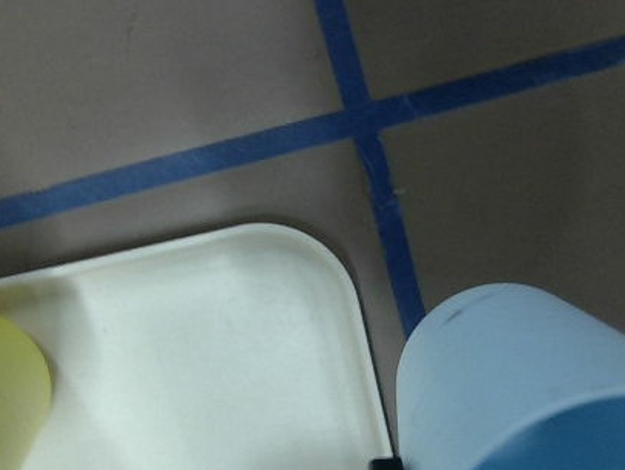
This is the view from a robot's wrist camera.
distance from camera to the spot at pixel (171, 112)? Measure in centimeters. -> approx. 25.9 centimeters
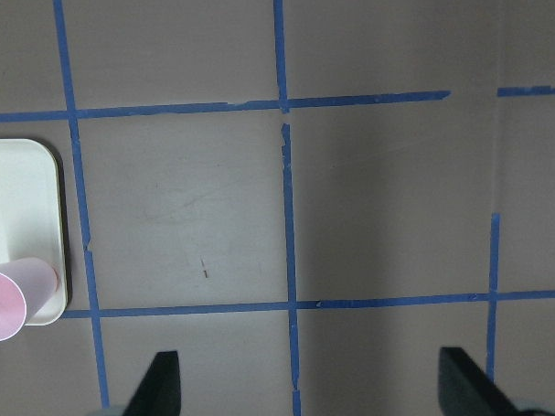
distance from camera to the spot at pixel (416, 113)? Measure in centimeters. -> approx. 47.7 centimeters
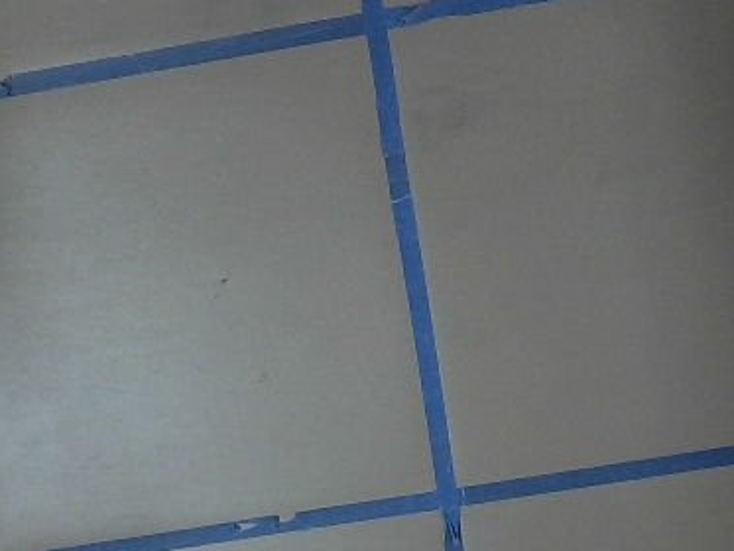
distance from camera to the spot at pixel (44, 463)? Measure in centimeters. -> approx. 47.1 centimeters
